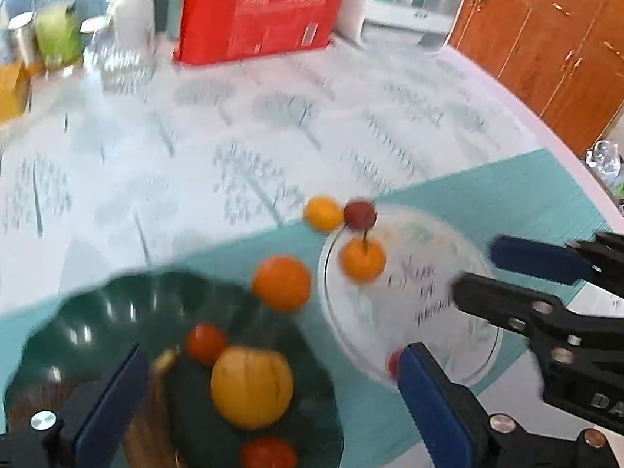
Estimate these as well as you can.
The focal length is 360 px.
What's the minimum gripper opening that fits around the tangerine @ (282, 279)?
(A) 2.7 in
(B) 1.8 in
(C) 0.8 in
(D) 1.2 in
-> (B)
Give me the direct distance from the green plate @ (148, 310) to the cherry tomato @ (269, 462).
(A) 9.2 in
(B) 5.6 in
-> (B)
In this picture, how far from the camera is the cherry tomato @ (269, 462)?
(A) 13.7 in
(B) 4.6 in
(C) 7.9 in
-> (C)
